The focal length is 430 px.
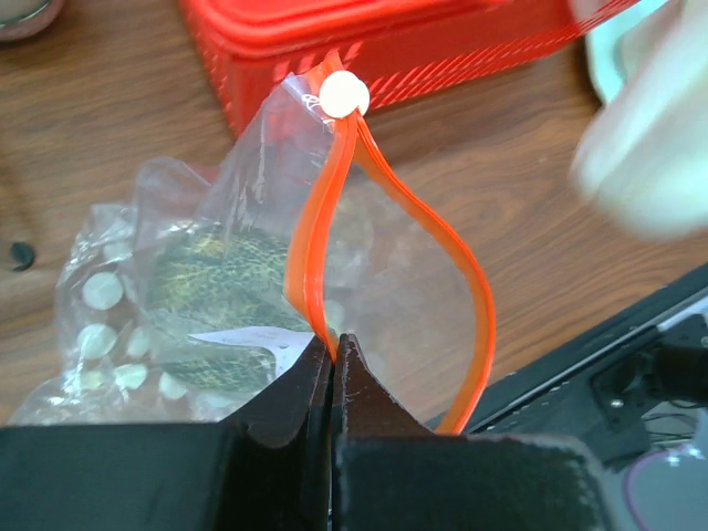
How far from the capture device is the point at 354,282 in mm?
420

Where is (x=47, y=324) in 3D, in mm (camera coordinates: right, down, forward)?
(-252, 45, 342)

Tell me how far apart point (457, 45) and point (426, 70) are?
0.134 feet

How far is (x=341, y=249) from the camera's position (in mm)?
419

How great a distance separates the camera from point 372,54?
0.268m

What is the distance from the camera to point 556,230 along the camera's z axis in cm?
50.0

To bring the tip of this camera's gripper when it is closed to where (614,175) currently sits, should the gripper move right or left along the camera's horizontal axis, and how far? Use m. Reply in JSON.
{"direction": "right", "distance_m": 0.104}

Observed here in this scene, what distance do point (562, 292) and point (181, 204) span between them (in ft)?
1.360

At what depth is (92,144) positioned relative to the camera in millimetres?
362

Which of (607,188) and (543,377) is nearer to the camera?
(607,188)

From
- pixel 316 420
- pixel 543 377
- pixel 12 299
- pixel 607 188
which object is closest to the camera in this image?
pixel 316 420

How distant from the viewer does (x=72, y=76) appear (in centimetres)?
36.2

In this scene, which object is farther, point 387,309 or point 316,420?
point 387,309

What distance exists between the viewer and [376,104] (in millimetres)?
414

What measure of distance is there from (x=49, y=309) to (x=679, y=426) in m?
0.684

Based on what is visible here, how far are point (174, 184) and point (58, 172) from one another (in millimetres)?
91

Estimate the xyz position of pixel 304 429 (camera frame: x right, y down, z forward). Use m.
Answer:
(-0.010, 0.028, 0.074)

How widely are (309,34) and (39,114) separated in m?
0.299

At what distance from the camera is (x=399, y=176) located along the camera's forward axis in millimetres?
446

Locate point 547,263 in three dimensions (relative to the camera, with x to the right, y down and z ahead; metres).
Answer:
(0.213, -0.006, 0.493)

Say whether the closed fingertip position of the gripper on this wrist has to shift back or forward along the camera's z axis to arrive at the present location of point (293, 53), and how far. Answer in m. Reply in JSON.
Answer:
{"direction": "forward", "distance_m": 0.043}

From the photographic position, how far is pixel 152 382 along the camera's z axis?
1.183 ft

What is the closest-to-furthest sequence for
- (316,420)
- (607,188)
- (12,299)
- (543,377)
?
(316,420), (607,188), (12,299), (543,377)

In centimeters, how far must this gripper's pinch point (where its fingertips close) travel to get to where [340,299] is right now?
26.6

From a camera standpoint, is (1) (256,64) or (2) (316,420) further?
(1) (256,64)

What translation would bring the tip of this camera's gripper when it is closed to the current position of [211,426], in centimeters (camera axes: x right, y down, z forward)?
(-0.4, -1.1, -11.3)

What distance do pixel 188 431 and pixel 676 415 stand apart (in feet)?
2.130
